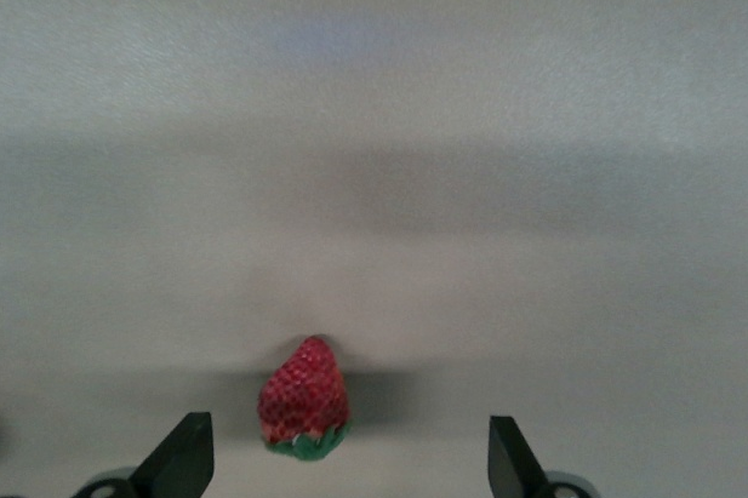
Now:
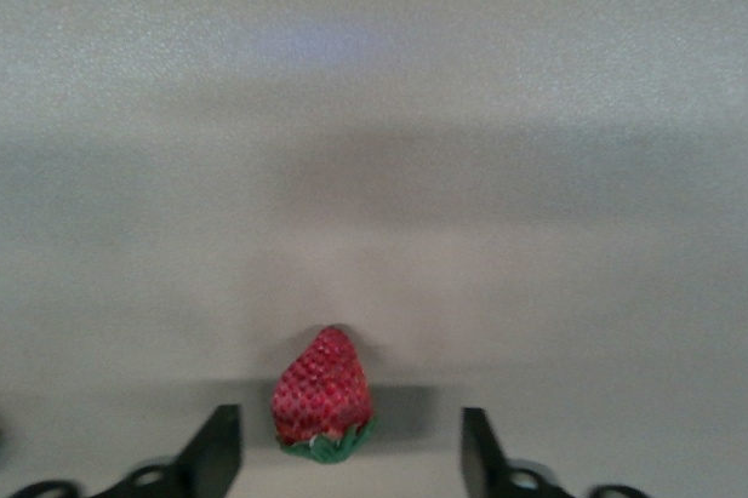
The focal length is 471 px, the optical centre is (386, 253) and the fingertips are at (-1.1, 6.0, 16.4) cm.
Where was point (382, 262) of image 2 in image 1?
[370, 267]
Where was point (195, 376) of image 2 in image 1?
[185, 370]
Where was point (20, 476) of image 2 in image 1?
[10, 475]
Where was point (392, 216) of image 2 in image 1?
[382, 227]
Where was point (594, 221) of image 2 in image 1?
[579, 232]
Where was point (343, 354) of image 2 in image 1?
[324, 362]
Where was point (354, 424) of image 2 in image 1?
[333, 425]
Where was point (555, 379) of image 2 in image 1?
[532, 374]
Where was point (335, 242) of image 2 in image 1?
[325, 249]
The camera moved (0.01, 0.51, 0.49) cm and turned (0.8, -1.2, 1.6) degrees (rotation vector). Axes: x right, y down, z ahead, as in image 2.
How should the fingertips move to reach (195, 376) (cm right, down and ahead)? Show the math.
Match in image 1: (185, 370)
Lens distortion: small, but the point shifts too little to triangulate reliably
Depth by eye ≈ 15.7 cm
Right of the camera = (x - centre x) * depth / focal length = (195 - 386) * 15.7 / 471 = -6.4 cm
Down from the camera = (y - centre y) * depth / focal length = (376 - 253) * 15.7 / 471 = 4.1 cm
Offset = (right, down, depth) - fingertips = (-6.4, 4.1, 15.7) - (-1.1, 6.0, 16.4) = (-5.3, -1.9, -0.7) cm
Would the fingertips close on that exact spot? no
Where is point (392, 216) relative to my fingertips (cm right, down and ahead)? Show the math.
Match in image 1: (382, 227)
Lens distortion: small
With the camera's turn undone = (382, 227) rotated by (-0.8, 1.2, -1.6) degrees = (391, 234)
Parallax in y = 234 - 216 = 18 px
Pixels from centre = 234 - 253 = -19 px
Depth = (focal length * move down - pixels from centre * move ahead) / parallax = (471 * 0.51 - (-19) * 0.49) / 18 = (240.21 - (-9.31)) / 18 = 249.52 / 18 = 13.9 cm
Right of the camera = (x - centre x) * depth / focal length = (392 - 386) * 13.9 / 471 = 0.2 cm
Down from the camera = (y - centre y) * depth / focal length = (216 - 253) * 13.9 / 471 = -1.1 cm
Offset = (right, down, depth) - fingertips = (0.2, -1.1, 13.9) - (-1.1, 6.0, 16.4) = (1.3, -7.1, -2.5) cm
Would the fingertips close on that exact spot? no
